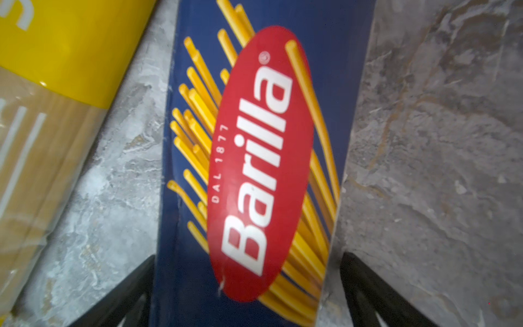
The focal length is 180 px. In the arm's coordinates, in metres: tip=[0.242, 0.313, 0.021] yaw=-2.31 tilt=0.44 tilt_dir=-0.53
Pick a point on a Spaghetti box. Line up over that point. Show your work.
Spaghetti box: pixel (267, 66)
Going straight down, the gripper lands at: (248, 255)
Gap right in the picture: about 0.010 m
Gap up in the picture: about 0.081 m
Picture right, in the arm's axes = (cos(yaw), sin(yaw)) = (cos(-2.31), sin(-2.31)) = (-0.674, -0.739)
Picture up, in the arm's axes = (-sin(yaw), cos(yaw)) = (0.739, -0.674)
Move = gap right * picture right + gap up * picture up = 0.010 * (-0.674, -0.739) + 0.081 * (0.739, -0.674) = (0.053, -0.062) m
Target = tip + move = (0.242, 0.313) + (0.053, -0.062) = (0.295, 0.251) m
Length of the move = sqrt(0.053^2 + (-0.062)^2) = 0.082 m
Lined up already (within 0.02 m)? 0.082 >= 0.02, so no
